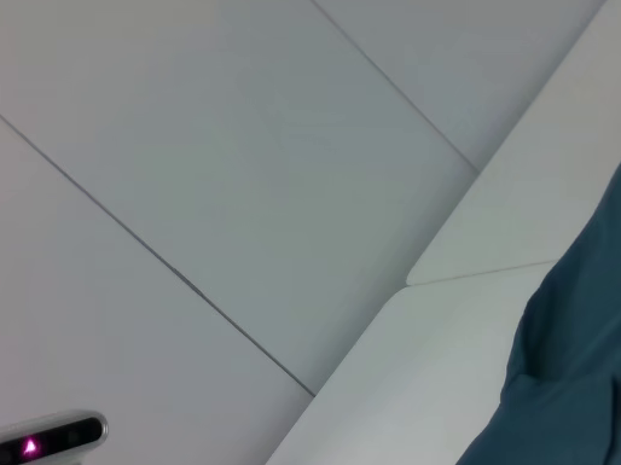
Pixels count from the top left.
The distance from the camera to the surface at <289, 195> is 95 centimetres.
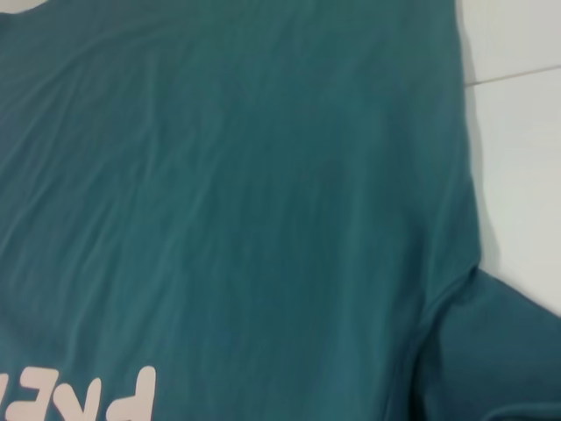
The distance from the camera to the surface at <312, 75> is 38 centimetres.
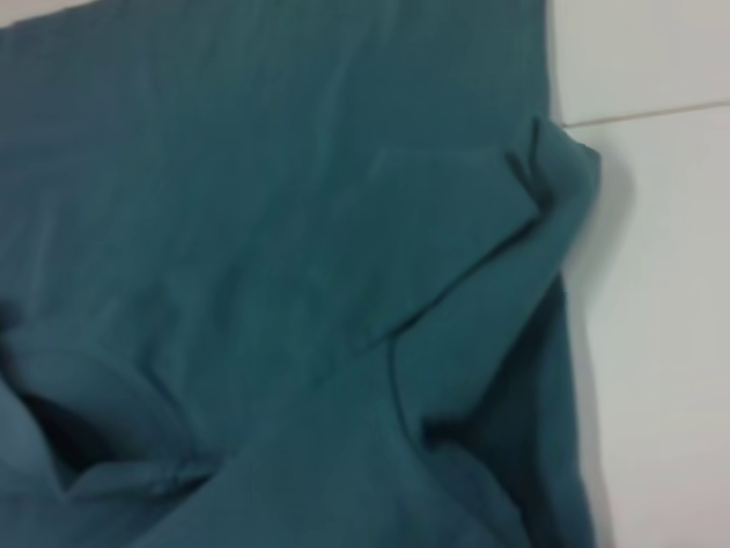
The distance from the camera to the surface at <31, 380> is 31 centimetres.
